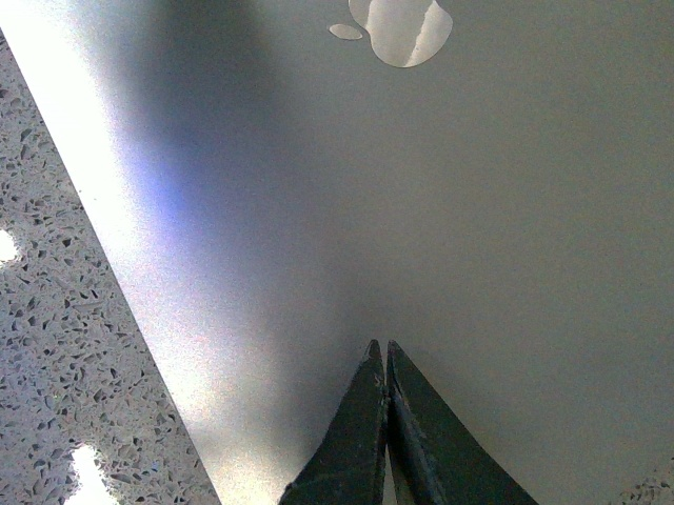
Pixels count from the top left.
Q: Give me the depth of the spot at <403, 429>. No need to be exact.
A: 8 centimeters, roughly.
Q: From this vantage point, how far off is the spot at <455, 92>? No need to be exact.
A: The spot at <455, 92> sits about 12 centimeters away.
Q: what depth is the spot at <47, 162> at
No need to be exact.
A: Roughly 12 centimeters from the viewpoint.
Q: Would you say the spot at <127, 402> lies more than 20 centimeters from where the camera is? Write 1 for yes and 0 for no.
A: 0
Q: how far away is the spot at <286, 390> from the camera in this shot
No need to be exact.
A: 10 centimeters.
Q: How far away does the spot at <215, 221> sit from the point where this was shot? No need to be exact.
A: It's 11 centimeters away.
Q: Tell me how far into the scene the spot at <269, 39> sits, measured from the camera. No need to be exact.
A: The depth is 12 centimeters.
